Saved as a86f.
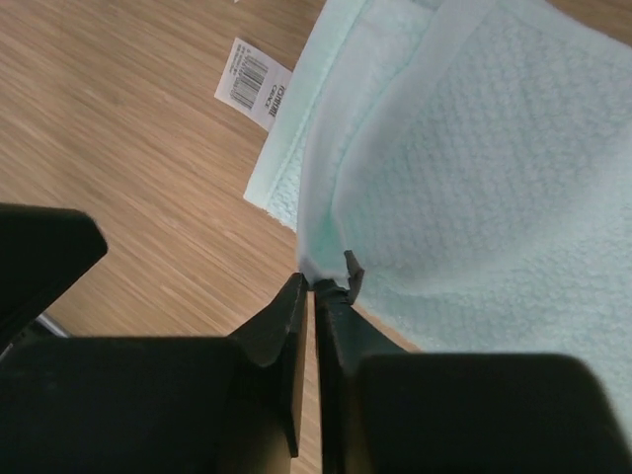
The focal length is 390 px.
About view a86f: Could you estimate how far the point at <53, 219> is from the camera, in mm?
Approx. 85 mm

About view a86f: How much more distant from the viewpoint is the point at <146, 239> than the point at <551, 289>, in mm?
Approx. 110 mm

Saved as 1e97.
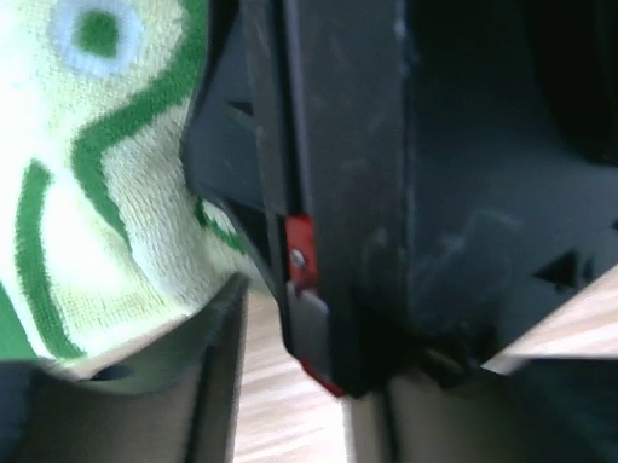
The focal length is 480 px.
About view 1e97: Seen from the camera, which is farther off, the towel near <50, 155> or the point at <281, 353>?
The point at <281, 353>

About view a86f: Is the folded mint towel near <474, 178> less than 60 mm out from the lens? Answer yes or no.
No

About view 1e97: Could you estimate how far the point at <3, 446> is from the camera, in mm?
Approx. 32 mm

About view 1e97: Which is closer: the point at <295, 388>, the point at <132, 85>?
The point at <132, 85>

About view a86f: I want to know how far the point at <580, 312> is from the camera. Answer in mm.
Approx. 139 mm

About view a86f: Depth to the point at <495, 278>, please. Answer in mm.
Approx. 148 mm

